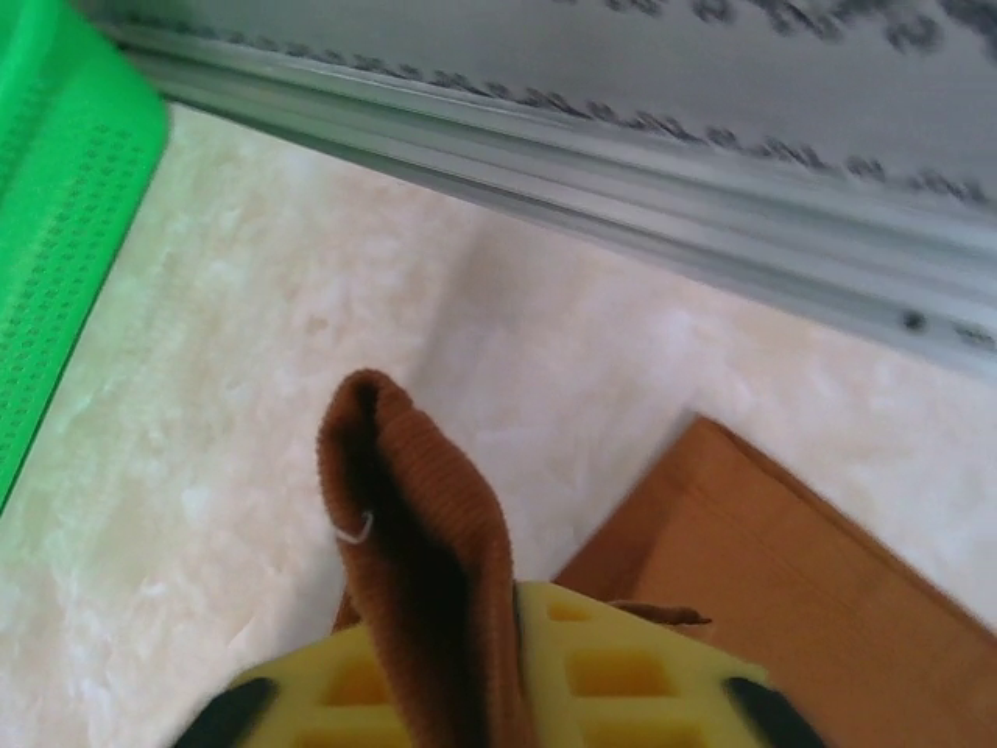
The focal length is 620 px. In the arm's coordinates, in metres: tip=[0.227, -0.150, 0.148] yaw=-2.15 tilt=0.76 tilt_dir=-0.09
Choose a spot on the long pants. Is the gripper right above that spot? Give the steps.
Long pants: at (421, 546)
Where the gripper would land: (655, 551)
Offset right in the picture ~ 0.002 m
Offset up in the picture ~ 0.011 m
Picture right, in the arm's axes = (cos(yaw), sin(yaw)) = (cos(-2.15), sin(-2.15)) = (-0.547, -0.837)
Picture up, in the arm's axes = (-sin(yaw), cos(yaw)) = (0.837, -0.547)
Move = offset right * picture right + offset up * picture up = 0.002 * (-0.547, -0.837) + 0.011 * (0.837, -0.547) = (0.008, -0.008) m
Target = tip + move = (0.227, -0.150) + (0.008, -0.008) = (0.235, -0.158) m
Length of the move = sqrt(0.008**2 + (-0.008)**2) = 0.011 m
Lined up (within 0.02 m)? 0.011 < 0.02, so yes
